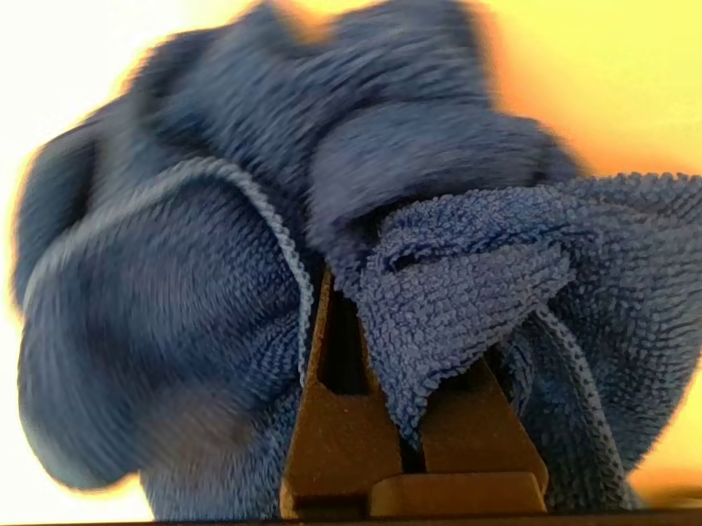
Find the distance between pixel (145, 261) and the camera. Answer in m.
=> 0.122m
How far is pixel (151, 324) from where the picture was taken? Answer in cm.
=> 12.4cm
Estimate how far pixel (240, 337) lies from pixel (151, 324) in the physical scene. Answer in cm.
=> 2.4cm
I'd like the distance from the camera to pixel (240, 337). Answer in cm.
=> 12.4cm
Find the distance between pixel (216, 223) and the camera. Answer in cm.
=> 12.1cm
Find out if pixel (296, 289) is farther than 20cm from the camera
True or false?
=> false
